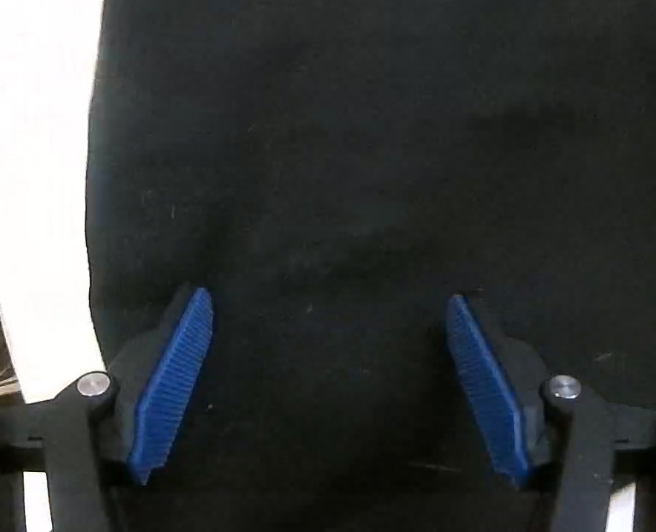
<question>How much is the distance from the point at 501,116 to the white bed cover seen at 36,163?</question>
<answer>I'd say 171 millimeters.</answer>
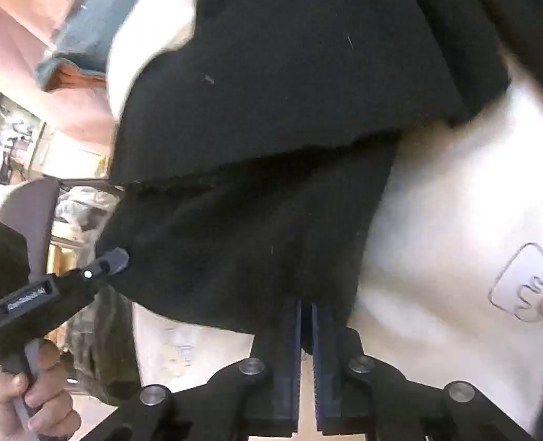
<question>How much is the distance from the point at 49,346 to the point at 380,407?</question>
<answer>I'd say 262 millimeters.</answer>
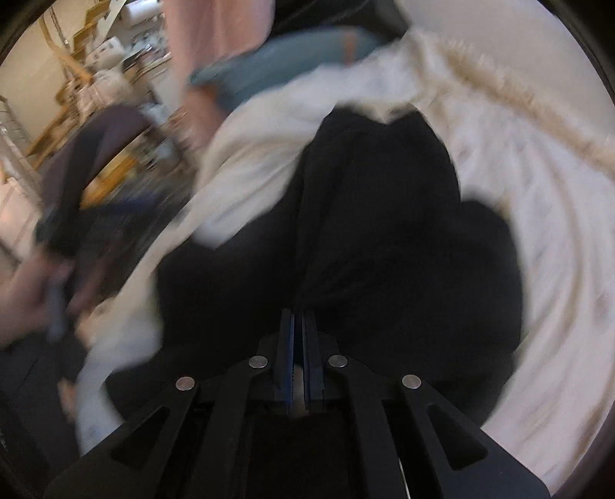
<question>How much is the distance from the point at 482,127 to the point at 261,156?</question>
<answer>I'd say 448 millimeters.</answer>
